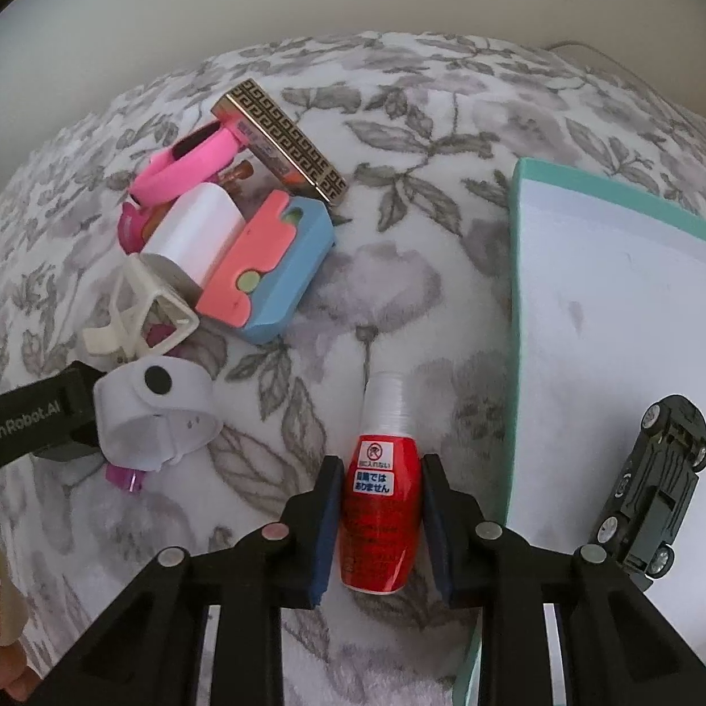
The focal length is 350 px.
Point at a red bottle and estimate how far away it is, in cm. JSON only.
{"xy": [380, 519], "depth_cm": 9.9}
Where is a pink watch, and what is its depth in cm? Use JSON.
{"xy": [184, 159], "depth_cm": 11.6}
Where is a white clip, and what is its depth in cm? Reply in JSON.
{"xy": [144, 315], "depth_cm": 11.7}
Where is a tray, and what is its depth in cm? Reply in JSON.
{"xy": [655, 201], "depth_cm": 11.9}
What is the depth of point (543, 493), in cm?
11.6
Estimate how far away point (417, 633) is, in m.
0.107
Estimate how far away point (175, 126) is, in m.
0.215
